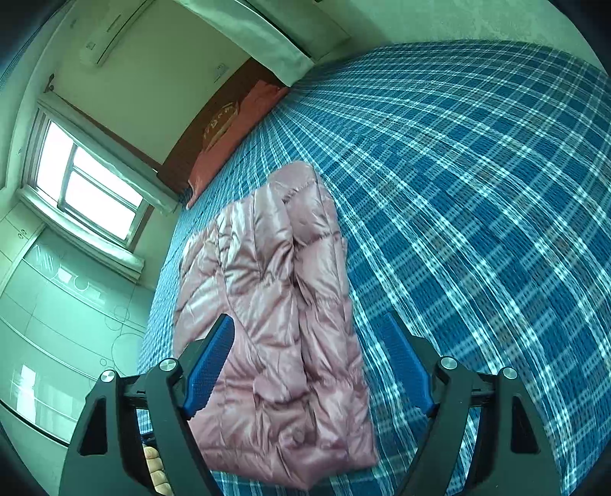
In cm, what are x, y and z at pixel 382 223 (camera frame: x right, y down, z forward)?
(6.9, -3.1, 21.4)

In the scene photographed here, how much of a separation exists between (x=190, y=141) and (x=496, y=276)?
6.645ft

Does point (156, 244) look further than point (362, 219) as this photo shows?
Yes

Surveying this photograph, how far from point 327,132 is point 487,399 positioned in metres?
0.458

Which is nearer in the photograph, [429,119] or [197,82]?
[429,119]

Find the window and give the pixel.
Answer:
(92, 191)

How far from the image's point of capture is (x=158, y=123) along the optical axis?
1427mm

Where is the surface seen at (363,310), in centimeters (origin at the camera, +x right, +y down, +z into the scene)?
(4.5, 4.5, 18.9)

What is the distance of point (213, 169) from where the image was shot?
4.368ft

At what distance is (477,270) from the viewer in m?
0.133

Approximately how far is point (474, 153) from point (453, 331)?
16.0cm

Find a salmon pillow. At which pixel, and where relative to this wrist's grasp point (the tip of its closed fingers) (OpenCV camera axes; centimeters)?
(229, 141), offset (-49.3, -74.1, 113.1)

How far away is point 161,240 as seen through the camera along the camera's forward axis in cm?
209.9

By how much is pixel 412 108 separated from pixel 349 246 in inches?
8.64

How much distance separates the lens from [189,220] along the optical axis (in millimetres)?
1193

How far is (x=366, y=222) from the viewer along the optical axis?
9.09 inches

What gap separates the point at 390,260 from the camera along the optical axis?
0.191 m

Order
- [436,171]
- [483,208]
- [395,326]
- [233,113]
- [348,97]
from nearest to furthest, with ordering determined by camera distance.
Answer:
[395,326] → [483,208] → [436,171] → [348,97] → [233,113]

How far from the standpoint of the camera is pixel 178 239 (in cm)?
116.9
